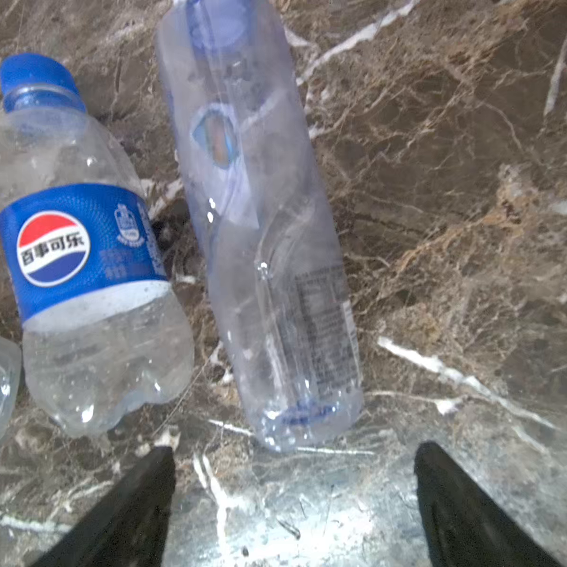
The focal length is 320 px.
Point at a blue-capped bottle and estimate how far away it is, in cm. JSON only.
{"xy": [104, 323], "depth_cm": 11.9}
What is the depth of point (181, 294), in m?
0.171
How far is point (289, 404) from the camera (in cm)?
11.3
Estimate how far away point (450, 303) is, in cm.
14.9
